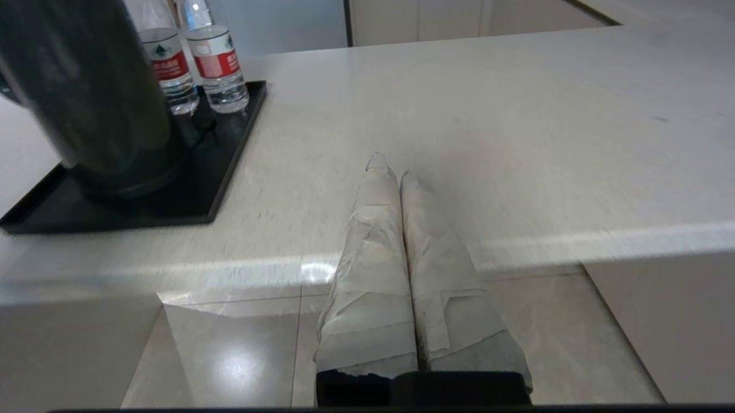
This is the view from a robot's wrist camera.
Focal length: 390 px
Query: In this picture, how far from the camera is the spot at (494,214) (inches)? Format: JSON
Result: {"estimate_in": 16.3}
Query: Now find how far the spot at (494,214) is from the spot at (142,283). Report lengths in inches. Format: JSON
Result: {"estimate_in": 14.8}
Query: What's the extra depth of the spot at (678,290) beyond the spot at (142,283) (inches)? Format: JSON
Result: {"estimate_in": 21.1}
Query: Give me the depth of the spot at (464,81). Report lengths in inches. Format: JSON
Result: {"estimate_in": 25.9}
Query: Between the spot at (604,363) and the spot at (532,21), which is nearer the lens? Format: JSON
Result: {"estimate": "spot at (604,363)"}
